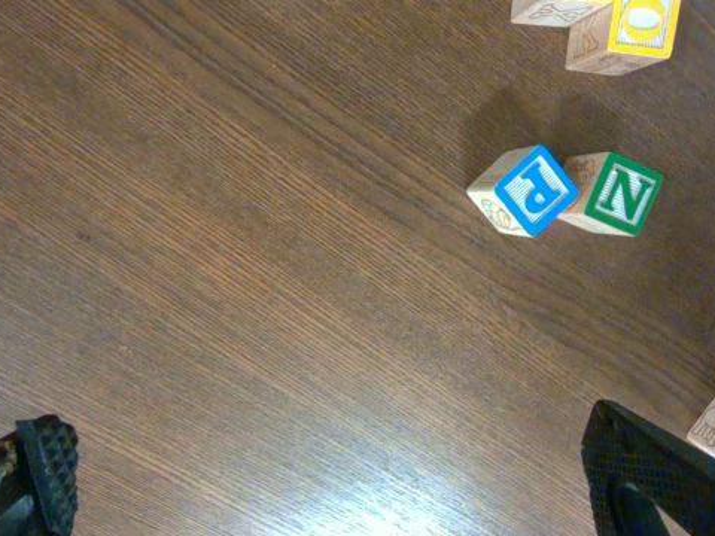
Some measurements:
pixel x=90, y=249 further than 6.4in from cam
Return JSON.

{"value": true}

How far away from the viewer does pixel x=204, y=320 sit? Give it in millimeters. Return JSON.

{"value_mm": 230}

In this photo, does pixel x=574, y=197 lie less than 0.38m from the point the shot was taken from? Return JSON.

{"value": true}

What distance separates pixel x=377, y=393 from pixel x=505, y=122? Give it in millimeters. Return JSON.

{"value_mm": 150}

